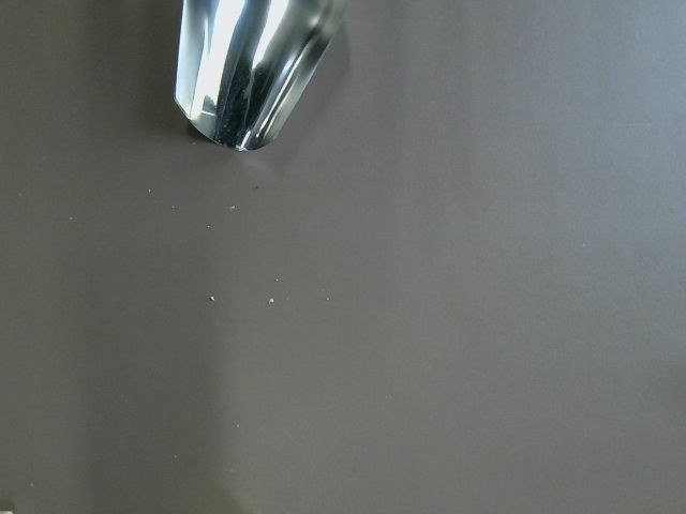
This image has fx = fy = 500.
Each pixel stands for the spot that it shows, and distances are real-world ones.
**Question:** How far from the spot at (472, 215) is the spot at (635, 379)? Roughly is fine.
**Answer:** 7 in

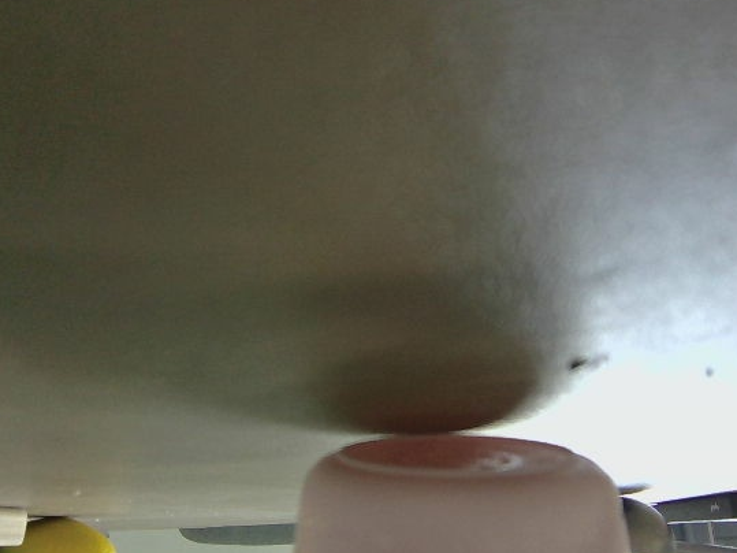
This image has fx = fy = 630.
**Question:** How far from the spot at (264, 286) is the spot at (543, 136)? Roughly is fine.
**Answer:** 1 in

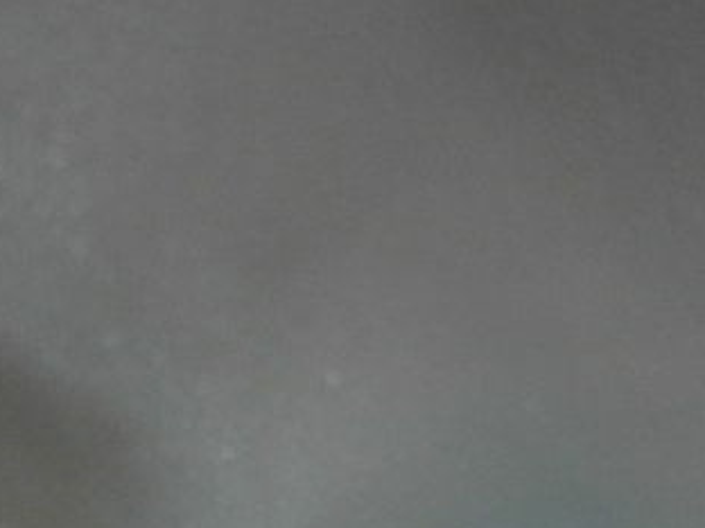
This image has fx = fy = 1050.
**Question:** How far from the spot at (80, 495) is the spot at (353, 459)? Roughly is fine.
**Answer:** 1 in

